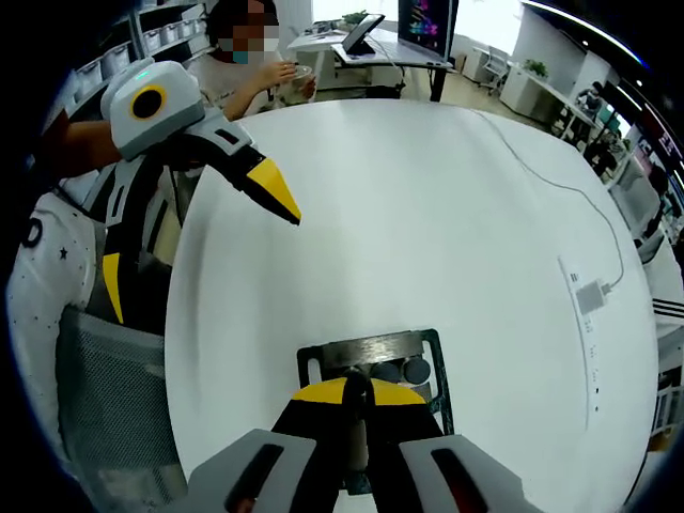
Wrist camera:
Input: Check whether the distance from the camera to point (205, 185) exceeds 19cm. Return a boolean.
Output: true
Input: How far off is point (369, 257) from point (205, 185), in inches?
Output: 11.6in
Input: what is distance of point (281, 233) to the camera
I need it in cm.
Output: 25.6cm or so.
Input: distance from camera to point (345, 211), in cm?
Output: About 26.9cm from the camera.
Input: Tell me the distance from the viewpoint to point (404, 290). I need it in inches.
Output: Estimated at 9.0in.
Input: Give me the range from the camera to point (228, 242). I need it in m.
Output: I'd say 0.253m.
